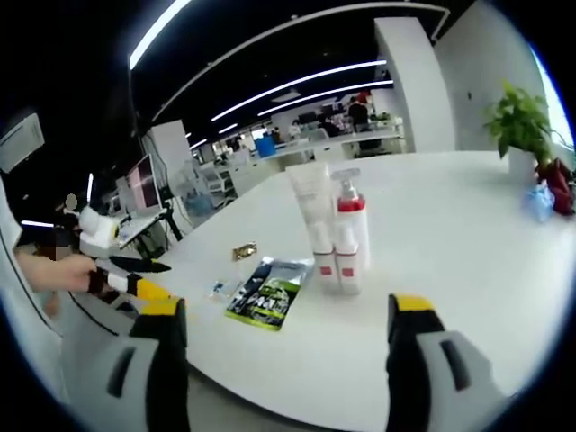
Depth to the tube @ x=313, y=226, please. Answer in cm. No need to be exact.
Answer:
24 centimeters.
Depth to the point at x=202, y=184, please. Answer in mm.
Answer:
3650 millimeters.
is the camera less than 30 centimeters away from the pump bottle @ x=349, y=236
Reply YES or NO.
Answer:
YES.
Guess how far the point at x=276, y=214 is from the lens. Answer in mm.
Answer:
630 millimeters.
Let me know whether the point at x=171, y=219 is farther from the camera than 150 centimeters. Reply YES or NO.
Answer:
NO.
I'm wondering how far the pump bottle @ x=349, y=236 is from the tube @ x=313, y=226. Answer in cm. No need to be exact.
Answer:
5 centimeters.
